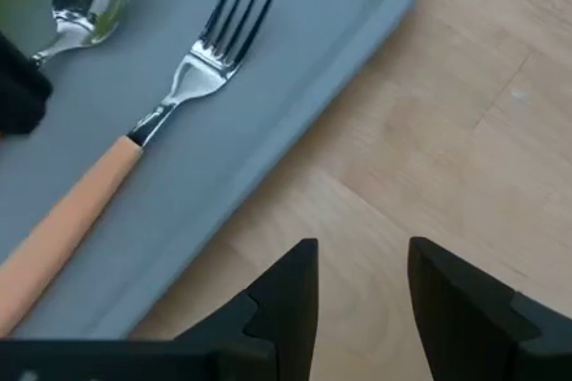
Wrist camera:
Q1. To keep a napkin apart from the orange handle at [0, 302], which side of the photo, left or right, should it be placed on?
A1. right

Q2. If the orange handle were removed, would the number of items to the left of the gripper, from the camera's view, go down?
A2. yes

